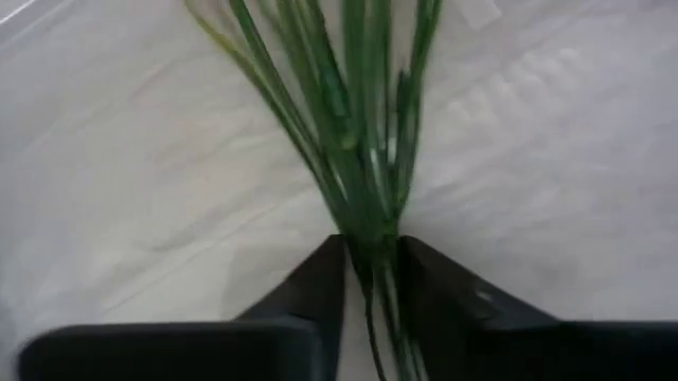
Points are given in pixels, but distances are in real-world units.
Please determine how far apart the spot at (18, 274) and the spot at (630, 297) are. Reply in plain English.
Roughly 19.9 cm.
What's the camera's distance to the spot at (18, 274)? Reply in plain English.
Roughly 12.0 cm.
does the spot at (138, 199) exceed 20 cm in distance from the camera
no
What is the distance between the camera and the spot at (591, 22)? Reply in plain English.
10.0 cm or so.
